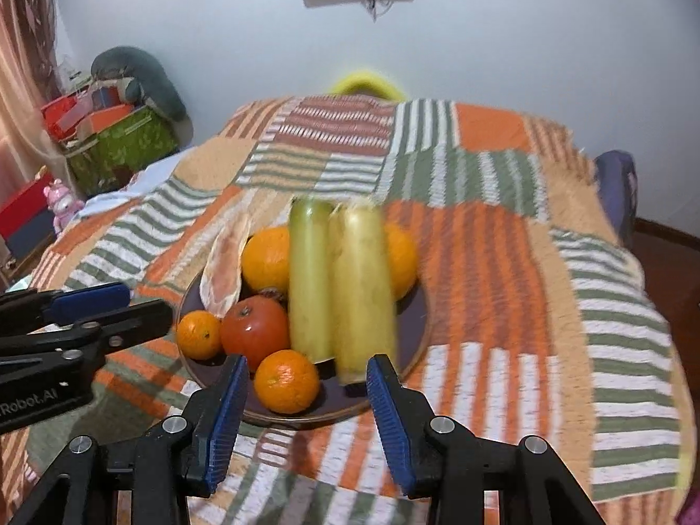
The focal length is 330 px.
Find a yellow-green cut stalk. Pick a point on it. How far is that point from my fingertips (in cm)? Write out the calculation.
Where the fingertips would meet: at (308, 374), depth ≈ 12.9 cm
Yellow-green cut stalk: at (360, 279), depth ≈ 17.8 cm
Ahead = object depth - fingertip depth = 17.8 - 12.9 = 4.9 cm
Right of the fingertips ≈ 2.9 cm
Down from the fingertips ≈ -4.0 cm
Straight-line distance = sqrt(ahead^2 + right^2 + down^2) = sqrt(4.9^2 + 2.9^2 + (-4.0)^2) = 7.0 cm
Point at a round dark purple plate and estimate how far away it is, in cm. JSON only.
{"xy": [336, 402], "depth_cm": 18.7}
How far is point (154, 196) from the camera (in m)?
0.394
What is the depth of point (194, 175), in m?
0.448
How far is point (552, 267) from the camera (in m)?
0.237
